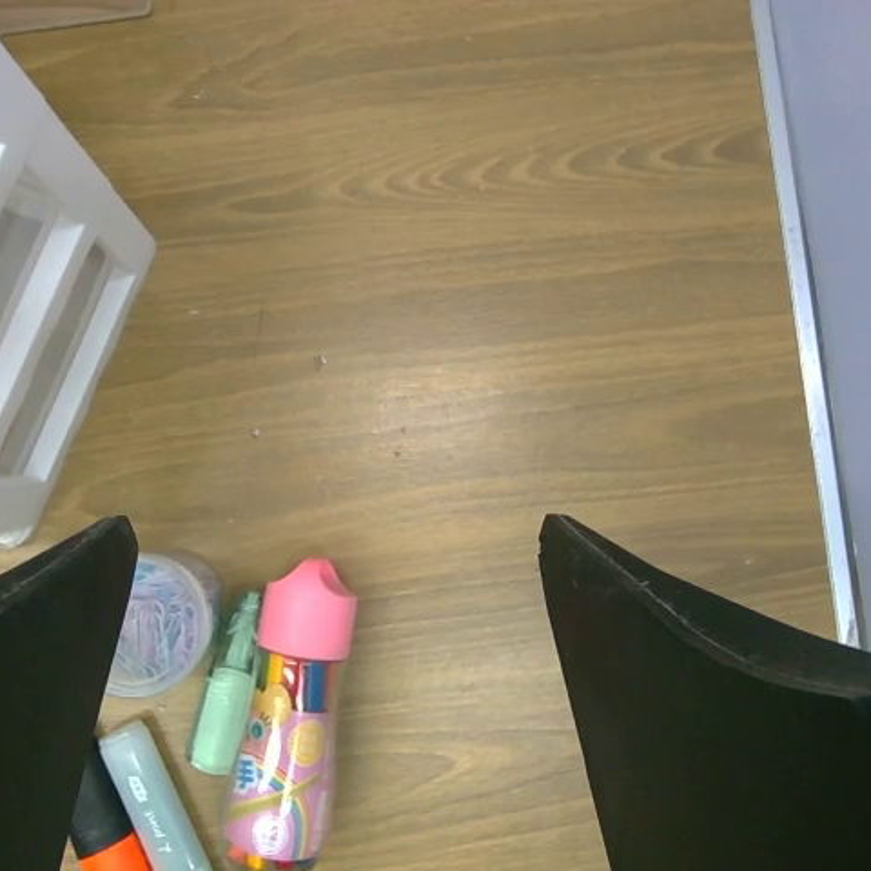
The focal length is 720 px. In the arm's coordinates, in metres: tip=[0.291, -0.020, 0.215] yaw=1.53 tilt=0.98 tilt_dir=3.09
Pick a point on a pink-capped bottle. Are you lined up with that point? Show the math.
Pink-capped bottle: pixel (278, 808)
Going straight down, the gripper lands at: (346, 523)
Error right in the picture ≈ -0.029 m
Error up in the picture ≈ -0.117 m
Picture right, in the arm's axes = (cos(yaw), sin(yaw)) = (cos(1.53), sin(1.53)) = (0.041, 0.999)
Picture up, in the arm's axes = (-sin(yaw), cos(yaw)) = (-0.999, 0.041)
Move = error right × picture right + error up × picture up = -0.029 × (0.041, 0.999) + (-0.117) × (-0.999, 0.041) = (0.116, -0.034) m
Goal = tip + move = (0.291, -0.020) + (0.116, -0.034) = (0.407, -0.054) m
Length of the move = √(0.116² + (-0.034)²) = 0.121 m
Lined up (within 0.02 m)? 0.121 ≥ 0.02, so no
